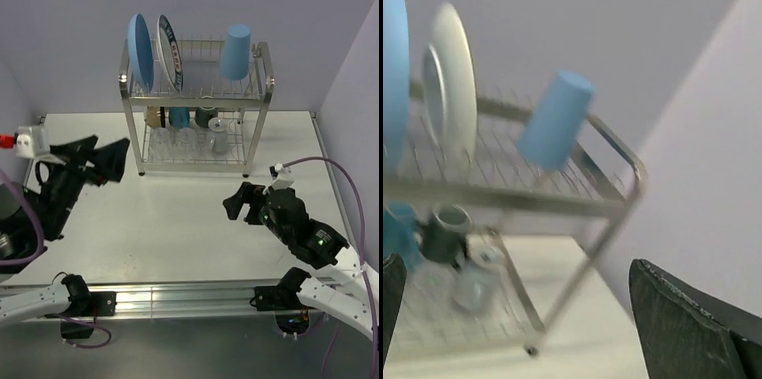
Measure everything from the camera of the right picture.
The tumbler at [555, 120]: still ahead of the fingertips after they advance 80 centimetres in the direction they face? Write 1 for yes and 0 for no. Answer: 0
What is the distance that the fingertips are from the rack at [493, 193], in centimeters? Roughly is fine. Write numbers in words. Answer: Twenty-nine centimetres.
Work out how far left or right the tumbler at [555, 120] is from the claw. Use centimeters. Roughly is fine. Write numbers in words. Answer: Right four centimetres.
